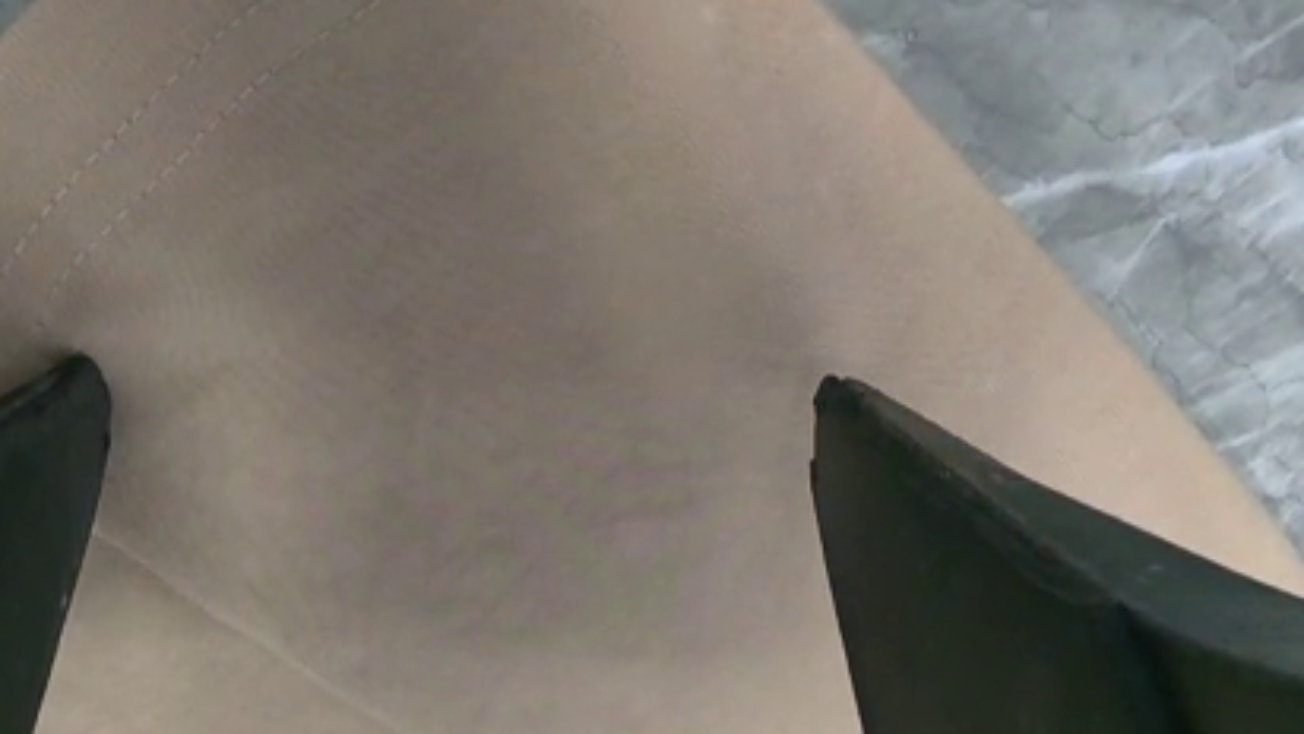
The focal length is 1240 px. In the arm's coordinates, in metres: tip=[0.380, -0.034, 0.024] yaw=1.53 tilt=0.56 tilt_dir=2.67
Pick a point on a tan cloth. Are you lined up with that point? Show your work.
Tan cloth: pixel (460, 197)
Spot straight below the gripper: (436, 362)
Offset right in the image ~ 0.002 m
Offset up in the image ~ 0.022 m
Image right, in the arm's axes = (cos(yaw), sin(yaw)) = (cos(1.53), sin(1.53)) = (0.041, 0.999)
Image up, in the arm's axes = (-sin(yaw), cos(yaw)) = (-0.999, 0.041)
Move = offset right * image right + offset up * image up = 0.002 * (0.041, 0.999) + 0.022 * (-0.999, 0.041) = (-0.022, 0.003) m
Goal = tip + move = (0.380, -0.034) + (-0.022, 0.003) = (0.358, -0.031) m
Distance to move = sqrt((-0.022)**2 + 0.003**2) = 0.022 m
Lined up (within 0.02 m)? 0.022 >= 0.02, so no
